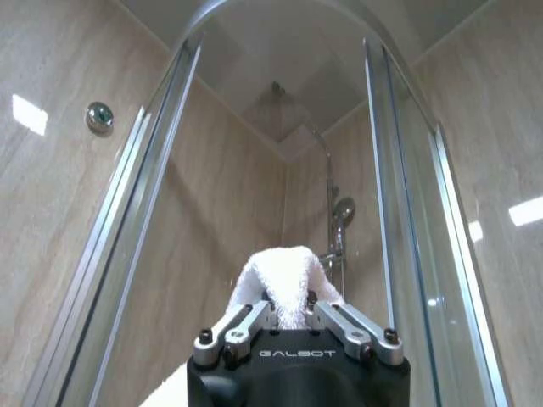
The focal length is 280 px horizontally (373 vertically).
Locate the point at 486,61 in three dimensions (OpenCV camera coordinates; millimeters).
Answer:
(731, -372, 922)

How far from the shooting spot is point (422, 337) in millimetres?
500

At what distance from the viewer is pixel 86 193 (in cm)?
97.4

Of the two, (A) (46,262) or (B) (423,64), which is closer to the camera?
(A) (46,262)

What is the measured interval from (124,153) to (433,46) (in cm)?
126.8

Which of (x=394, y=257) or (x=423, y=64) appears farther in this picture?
(x=423, y=64)

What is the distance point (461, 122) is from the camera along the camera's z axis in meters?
0.928

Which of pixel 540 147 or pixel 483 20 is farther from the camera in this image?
pixel 483 20

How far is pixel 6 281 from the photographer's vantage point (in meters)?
0.776

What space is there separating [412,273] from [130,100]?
1194mm

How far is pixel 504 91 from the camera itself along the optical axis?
2.779 feet

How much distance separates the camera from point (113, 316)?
1.709 ft

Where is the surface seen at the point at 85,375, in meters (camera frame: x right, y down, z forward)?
(-0.342, 0.231, 0.494)

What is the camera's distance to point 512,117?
0.807 m

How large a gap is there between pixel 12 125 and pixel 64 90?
0.649 ft

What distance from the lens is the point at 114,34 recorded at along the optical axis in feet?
4.000

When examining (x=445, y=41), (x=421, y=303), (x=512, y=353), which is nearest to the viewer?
(x=421, y=303)

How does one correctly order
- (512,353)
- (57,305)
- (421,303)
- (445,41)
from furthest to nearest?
(445,41) > (57,305) > (512,353) > (421,303)

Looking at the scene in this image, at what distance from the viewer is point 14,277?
2.592 ft

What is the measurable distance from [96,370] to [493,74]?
1.249 meters

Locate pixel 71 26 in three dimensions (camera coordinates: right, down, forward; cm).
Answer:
(-81.7, -54.9, 110.4)

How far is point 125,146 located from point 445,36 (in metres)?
1.306

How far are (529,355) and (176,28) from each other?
152.0 centimetres
